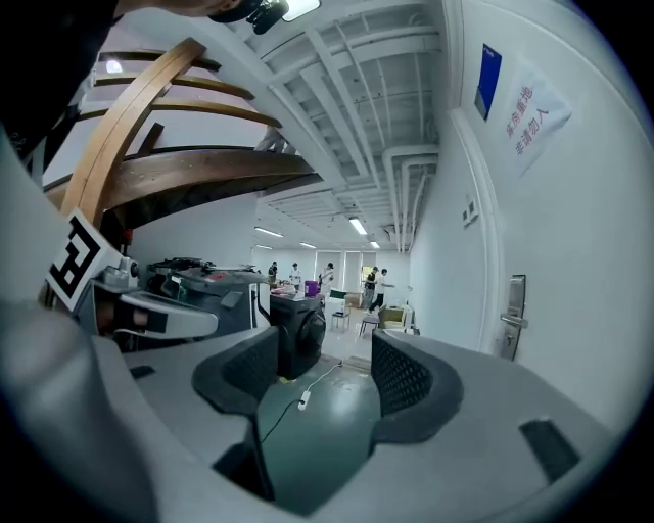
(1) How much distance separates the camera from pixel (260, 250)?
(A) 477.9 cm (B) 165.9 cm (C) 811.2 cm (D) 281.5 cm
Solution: (A) 477.9 cm
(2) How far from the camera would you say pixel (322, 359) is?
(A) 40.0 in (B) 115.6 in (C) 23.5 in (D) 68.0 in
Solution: (D) 68.0 in
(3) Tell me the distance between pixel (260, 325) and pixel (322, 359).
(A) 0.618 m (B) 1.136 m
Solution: (B) 1.136 m
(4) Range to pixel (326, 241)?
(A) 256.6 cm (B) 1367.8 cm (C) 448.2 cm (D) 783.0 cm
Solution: (C) 448.2 cm
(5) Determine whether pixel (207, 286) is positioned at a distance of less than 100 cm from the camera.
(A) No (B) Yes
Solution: (B) Yes
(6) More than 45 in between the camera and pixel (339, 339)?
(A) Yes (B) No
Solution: (A) Yes
